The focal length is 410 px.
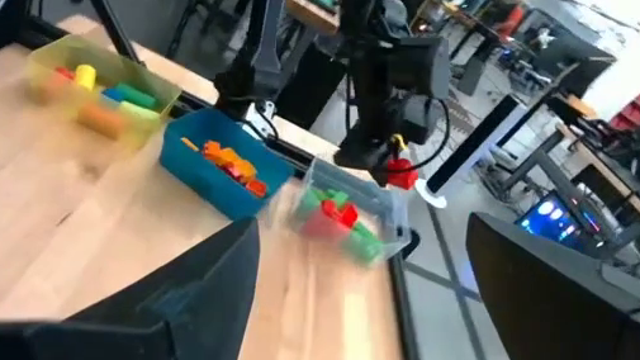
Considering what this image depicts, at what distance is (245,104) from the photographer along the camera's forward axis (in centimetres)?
73.1

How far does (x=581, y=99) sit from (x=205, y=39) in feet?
11.210

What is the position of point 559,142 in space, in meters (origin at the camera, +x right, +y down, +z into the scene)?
(2.206, -0.346, 3.750)

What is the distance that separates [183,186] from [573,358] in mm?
610

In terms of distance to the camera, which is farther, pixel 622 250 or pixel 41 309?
pixel 622 250

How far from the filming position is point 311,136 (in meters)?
0.956

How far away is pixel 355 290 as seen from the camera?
0.662 meters

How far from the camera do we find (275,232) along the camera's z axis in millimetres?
662

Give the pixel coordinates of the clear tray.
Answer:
[351,218]

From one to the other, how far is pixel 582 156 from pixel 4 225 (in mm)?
4071

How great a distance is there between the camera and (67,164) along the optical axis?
544 mm

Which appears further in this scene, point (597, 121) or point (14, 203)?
point (597, 121)

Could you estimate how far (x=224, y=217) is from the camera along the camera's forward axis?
0.626 metres

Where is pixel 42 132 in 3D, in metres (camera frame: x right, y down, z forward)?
(-0.380, -0.065, 0.559)

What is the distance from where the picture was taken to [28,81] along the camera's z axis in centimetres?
61.3

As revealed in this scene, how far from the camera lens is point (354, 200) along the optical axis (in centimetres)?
83.7

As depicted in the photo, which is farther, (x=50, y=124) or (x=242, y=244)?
(x=50, y=124)

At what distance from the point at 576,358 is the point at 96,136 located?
2.177ft
